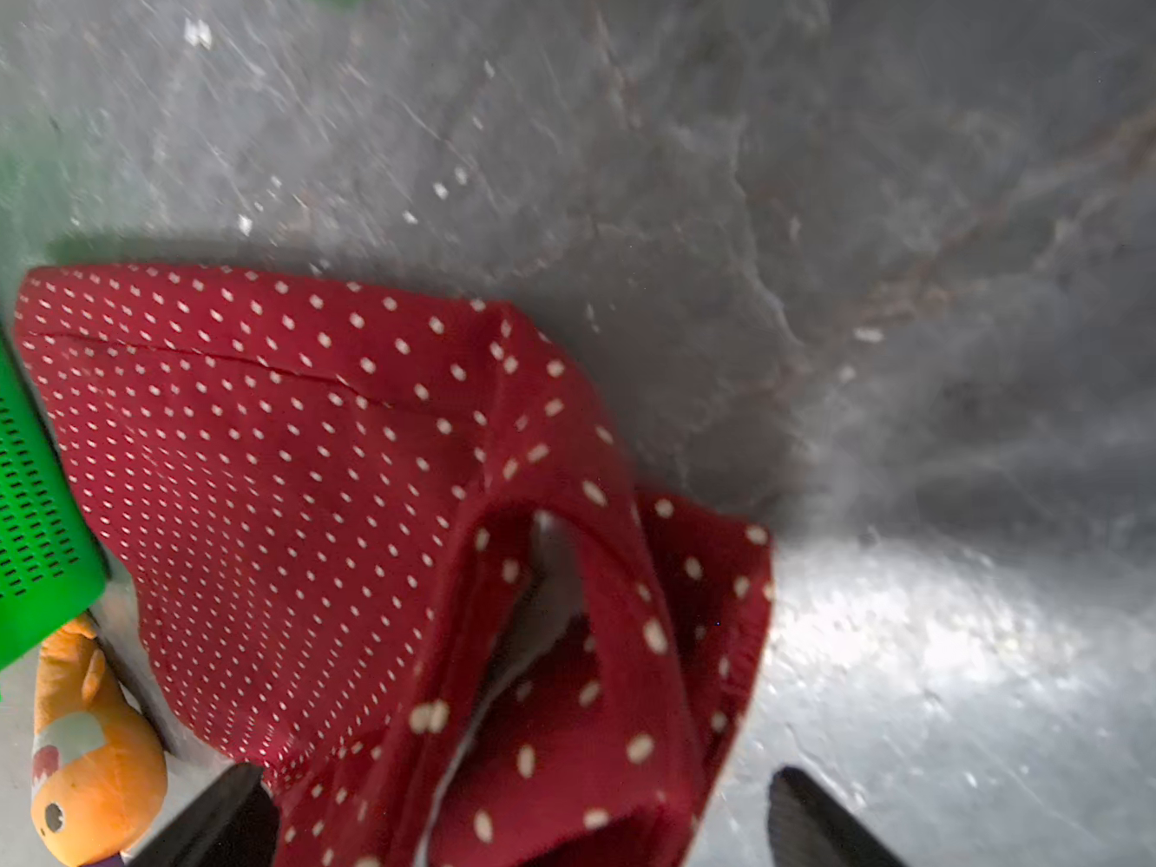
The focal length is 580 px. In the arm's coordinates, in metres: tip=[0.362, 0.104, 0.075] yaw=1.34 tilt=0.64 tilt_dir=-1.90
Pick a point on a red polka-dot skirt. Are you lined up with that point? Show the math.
Red polka-dot skirt: pixel (320, 443)
Going straight down, the gripper lands at: (688, 587)
Offset right in the picture: about -0.124 m
Offset up in the picture: about 0.011 m
Picture right, in the arm's axes = (cos(yaw), sin(yaw)) = (cos(1.34), sin(1.34)) = (0.229, 0.973)
Picture up, in the arm's axes = (-sin(yaw), cos(yaw)) = (-0.973, 0.229)
Move = offset right * picture right + offset up * picture up = -0.124 * (0.229, 0.973) + 0.011 * (-0.973, 0.229) = (-0.039, -0.118) m
New position = tip + move = (0.362, 0.104) + (-0.039, -0.118) = (0.323, -0.014) m
Distance to move = sqrt((-0.039)^2 + (-0.118)^2) = 0.124 m
Lined up (within 0.02 m)? 0.124 >= 0.02, so no
